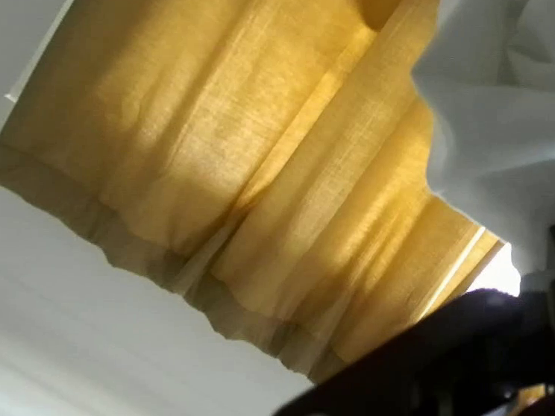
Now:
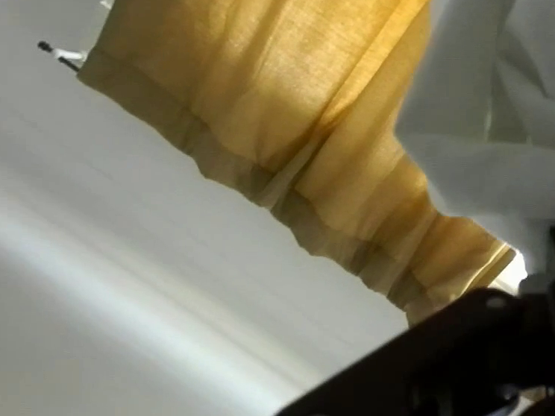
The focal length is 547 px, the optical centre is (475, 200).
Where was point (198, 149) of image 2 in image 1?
[106, 238]
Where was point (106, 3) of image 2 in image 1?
[11, 96]
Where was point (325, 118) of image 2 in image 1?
[242, 200]
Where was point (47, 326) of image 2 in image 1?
out of view
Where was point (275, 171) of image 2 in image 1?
[189, 256]
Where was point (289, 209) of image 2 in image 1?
[204, 294]
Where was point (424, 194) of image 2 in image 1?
[345, 267]
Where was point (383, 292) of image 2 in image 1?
[304, 372]
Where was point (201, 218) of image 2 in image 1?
[108, 311]
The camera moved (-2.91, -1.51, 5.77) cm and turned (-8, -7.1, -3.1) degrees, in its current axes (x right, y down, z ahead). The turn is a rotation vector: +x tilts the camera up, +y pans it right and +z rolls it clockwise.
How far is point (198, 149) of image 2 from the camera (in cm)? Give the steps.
Match in image 1: (106, 238)
Lens distortion: small
With the camera's turn undone = (106, 238) rotated by (8, 7.1, 3.1) degrees = (197, 145)
Parallax in y = 145 - 149 = -4 px, too small to triangulate
Depth ≈ 103.7 cm
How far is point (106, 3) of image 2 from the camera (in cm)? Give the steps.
Match in image 1: (11, 96)
Lens distortion: small
With the camera's turn undone = (11, 96) rotated by (8, 7.1, 3.1) degrees = (110, 5)
Parallax in x = 110 - 106 = 4 px, too small to triangulate
Depth ≈ 102.4 cm
